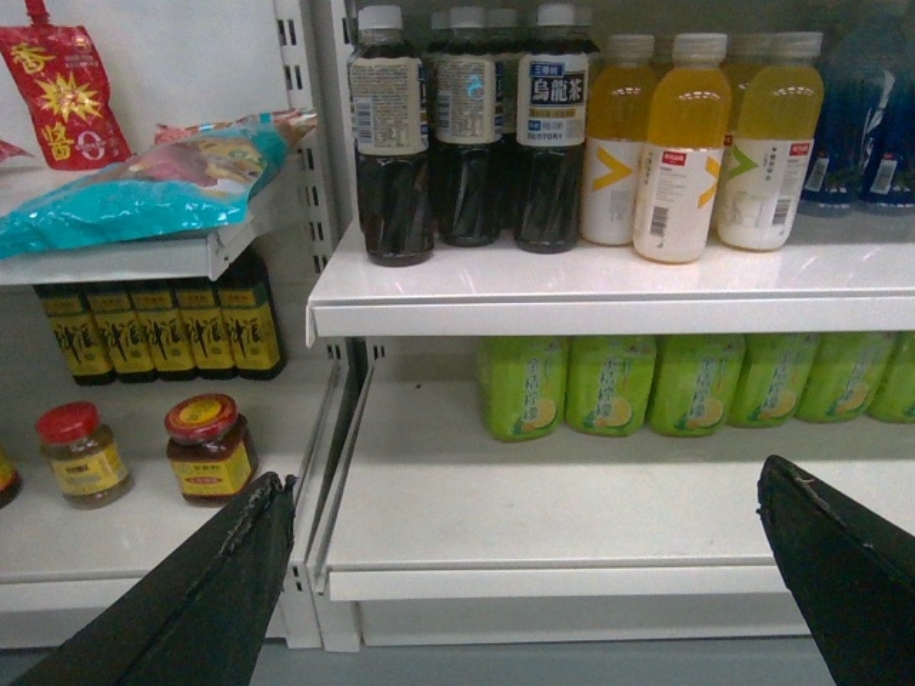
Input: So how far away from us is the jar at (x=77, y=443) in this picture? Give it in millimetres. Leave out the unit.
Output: 600
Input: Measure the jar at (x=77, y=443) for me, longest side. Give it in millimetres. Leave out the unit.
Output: 119
